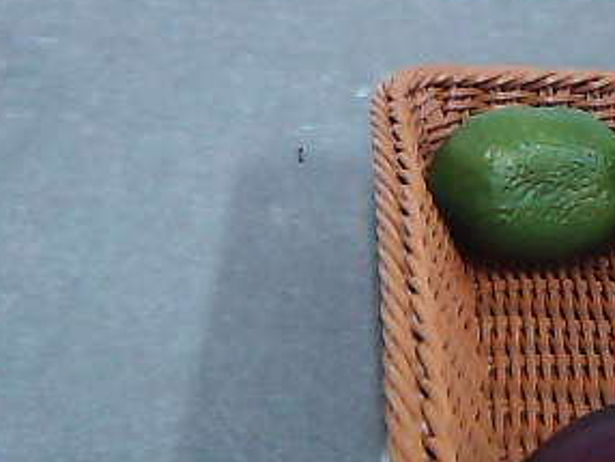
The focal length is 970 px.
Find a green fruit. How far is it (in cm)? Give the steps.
Location: (530, 181)
Edges: (537, 108), (537, 258)
Size in the image = 258 − 108 = 150 px
True size ≈ 5.5 cm
Distance from the camera = focal length × true size ÷ size in the image = 970 × 5.5 ÷ 150 = 35.6 cm
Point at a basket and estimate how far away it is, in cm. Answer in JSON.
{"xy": [502, 353], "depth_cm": 32.6}
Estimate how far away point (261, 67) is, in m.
0.56
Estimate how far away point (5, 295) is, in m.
0.35
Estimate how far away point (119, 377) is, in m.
0.32
